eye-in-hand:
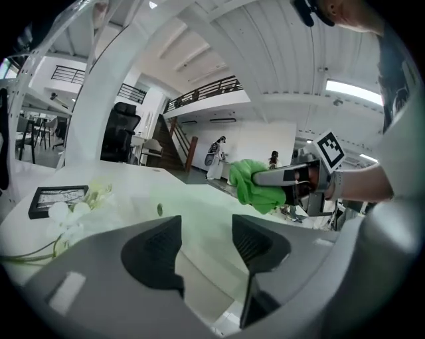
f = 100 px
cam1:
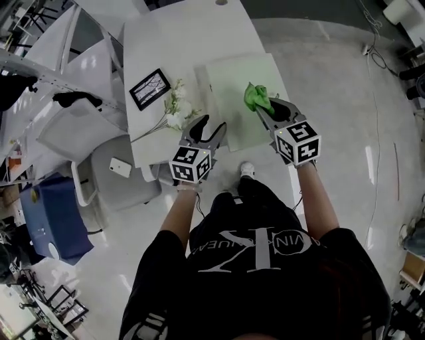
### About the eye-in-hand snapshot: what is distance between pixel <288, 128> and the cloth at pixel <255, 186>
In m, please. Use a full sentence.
A string stretched from pixel <288, 128> to the cloth at pixel <255, 186> would measure 3.74 m.

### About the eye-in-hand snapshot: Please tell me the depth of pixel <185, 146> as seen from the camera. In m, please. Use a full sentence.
In camera coordinates, pixel <185, 146> has a depth of 3.84 m.

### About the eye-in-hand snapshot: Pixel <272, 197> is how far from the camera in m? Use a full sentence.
The depth of pixel <272, 197> is 0.17 m.

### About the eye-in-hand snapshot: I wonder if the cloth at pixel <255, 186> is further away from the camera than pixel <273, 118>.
no

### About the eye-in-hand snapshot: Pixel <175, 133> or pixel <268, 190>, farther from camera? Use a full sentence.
Checking pixel <175, 133> against pixel <268, 190>, the farther from the camera turns out to be pixel <175, 133>.

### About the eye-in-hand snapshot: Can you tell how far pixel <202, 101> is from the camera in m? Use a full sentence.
In camera coordinates, pixel <202, 101> has a depth of 3.38 m.

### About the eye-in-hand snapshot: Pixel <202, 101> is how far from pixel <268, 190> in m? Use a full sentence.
Pixel <268, 190> and pixel <202, 101> are 4.14 m apart.

